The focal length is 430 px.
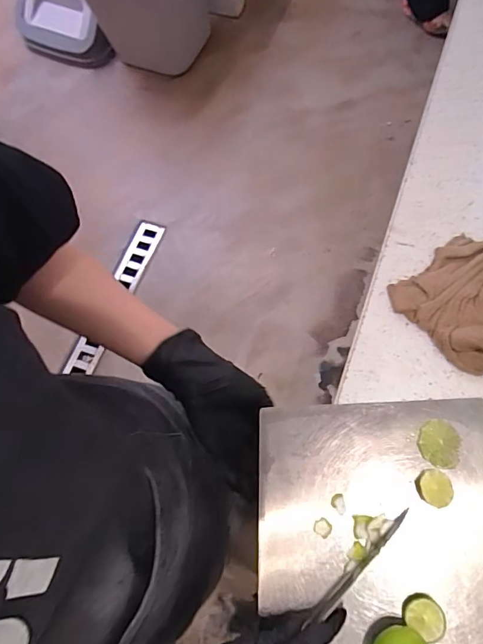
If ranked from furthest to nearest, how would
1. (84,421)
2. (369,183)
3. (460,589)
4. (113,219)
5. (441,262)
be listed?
1. (113,219)
2. (369,183)
3. (441,262)
4. (460,589)
5. (84,421)

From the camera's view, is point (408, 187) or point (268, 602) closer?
point (268, 602)

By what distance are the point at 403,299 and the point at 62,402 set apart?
0.330 metres

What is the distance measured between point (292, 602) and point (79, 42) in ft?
6.401

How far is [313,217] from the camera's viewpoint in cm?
136.3

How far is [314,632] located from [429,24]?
74.23 inches

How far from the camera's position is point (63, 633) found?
1.030 feet

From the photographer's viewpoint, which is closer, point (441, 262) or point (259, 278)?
point (441, 262)

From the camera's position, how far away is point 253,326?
129.8 cm

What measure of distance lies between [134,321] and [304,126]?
1.286m

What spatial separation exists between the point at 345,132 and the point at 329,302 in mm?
621

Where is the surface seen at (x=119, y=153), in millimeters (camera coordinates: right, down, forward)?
(-412, -605, 1580)

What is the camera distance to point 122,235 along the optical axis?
146.2cm

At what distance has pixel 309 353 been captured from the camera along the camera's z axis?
1.238 m

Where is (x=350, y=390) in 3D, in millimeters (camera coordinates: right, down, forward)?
(116, 68, 436)

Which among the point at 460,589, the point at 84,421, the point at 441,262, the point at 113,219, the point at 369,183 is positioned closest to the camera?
the point at 84,421

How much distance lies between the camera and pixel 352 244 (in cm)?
130.0

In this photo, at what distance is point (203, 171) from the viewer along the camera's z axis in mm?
1499

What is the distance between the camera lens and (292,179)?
143.5 centimetres

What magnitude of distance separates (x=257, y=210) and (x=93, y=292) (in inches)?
42.16

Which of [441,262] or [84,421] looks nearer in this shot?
[84,421]

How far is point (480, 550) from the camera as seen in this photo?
14.48 inches

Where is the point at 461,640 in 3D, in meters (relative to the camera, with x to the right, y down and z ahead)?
(0.188, 0.266, 0.353)
